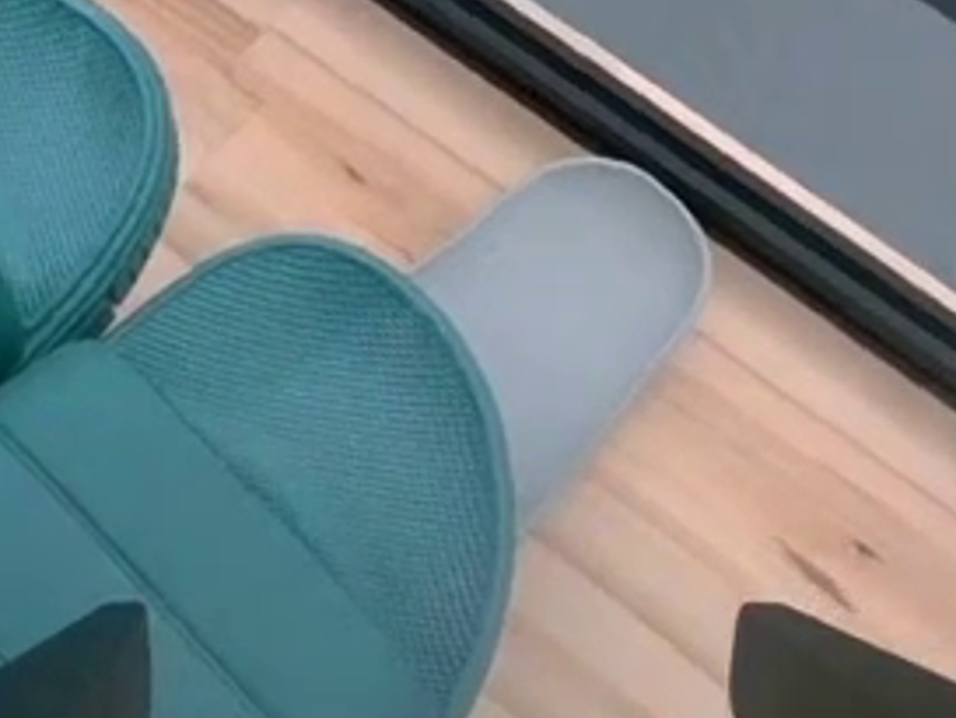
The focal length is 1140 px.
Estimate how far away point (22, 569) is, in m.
0.168
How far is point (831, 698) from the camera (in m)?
0.089
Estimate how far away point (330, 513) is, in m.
0.196
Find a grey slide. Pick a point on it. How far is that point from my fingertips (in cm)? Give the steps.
Where the fingertips would meet: at (465, 638), depth ≈ 10.9 cm
Grey slide: at (565, 281), depth ≈ 38.3 cm
Forward = object depth - fingertip depth = 38.3 - 10.9 = 27.4 cm
Right of the fingertips ≈ 6.0 cm
Down from the fingertips ≈ -7.3 cm
Straight-line distance = sqrt(forward^2 + right^2 + down^2) = sqrt(27.4^2 + 6.0^2 + (-7.3)^2) = 29.0 cm
